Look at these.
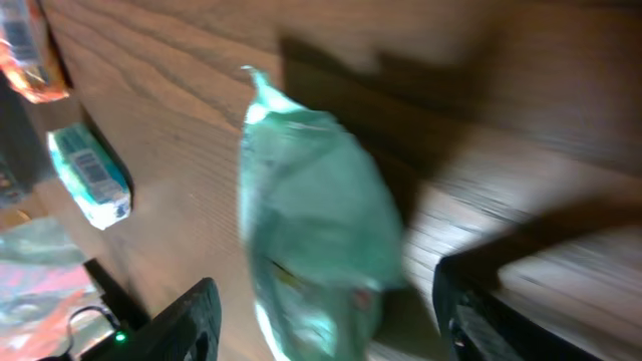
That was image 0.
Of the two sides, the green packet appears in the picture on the left.
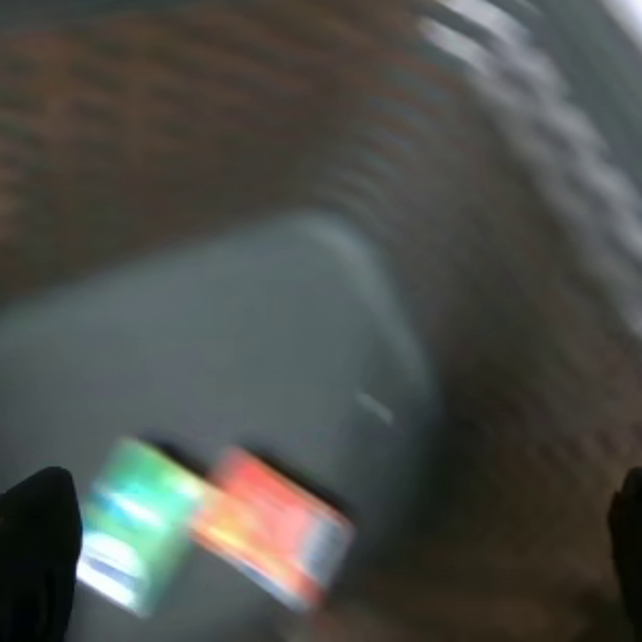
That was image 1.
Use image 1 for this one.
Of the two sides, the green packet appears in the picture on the left.
